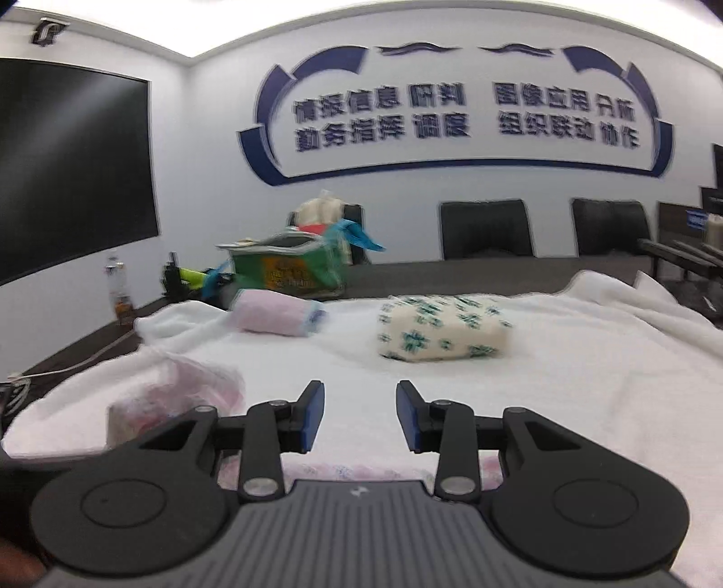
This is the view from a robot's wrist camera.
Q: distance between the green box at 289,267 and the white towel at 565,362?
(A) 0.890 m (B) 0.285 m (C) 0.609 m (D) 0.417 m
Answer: C
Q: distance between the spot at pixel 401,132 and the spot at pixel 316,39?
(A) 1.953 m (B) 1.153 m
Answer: B
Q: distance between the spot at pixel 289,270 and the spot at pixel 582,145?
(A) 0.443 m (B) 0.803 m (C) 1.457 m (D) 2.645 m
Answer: D
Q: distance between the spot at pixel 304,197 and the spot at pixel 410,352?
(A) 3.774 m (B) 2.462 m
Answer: B
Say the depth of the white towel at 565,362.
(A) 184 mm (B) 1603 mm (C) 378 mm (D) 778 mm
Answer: C
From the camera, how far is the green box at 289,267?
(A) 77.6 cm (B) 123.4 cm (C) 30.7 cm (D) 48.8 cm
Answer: A
